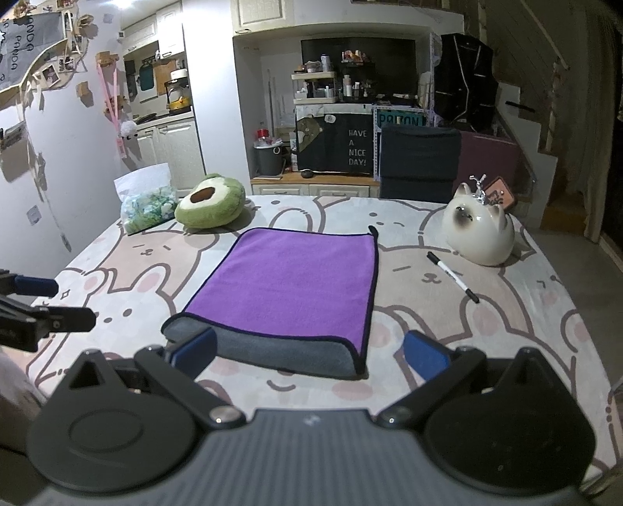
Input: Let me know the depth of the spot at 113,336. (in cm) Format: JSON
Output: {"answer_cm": 40.3}
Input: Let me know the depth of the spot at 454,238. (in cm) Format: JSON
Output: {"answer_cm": 52.4}
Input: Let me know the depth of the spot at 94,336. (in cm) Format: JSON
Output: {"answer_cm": 39.9}
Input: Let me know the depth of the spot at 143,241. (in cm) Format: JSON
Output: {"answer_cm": 65.3}
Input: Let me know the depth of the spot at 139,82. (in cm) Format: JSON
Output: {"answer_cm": 234.6}
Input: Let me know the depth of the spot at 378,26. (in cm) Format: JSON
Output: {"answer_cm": 150.9}
